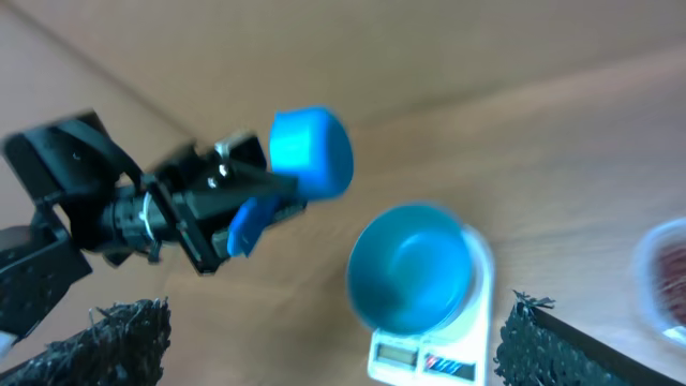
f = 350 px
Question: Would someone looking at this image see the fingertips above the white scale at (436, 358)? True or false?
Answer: true

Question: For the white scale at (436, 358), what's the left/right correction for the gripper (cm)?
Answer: right: 11.8 centimetres

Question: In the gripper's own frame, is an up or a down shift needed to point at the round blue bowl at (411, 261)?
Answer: down

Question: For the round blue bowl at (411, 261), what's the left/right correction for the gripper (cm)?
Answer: right: 9.8 centimetres

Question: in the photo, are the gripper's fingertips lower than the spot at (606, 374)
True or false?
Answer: false

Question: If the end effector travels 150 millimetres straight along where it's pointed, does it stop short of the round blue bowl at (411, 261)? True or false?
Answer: true

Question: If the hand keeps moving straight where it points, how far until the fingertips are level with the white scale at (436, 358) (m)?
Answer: 0.234 metres

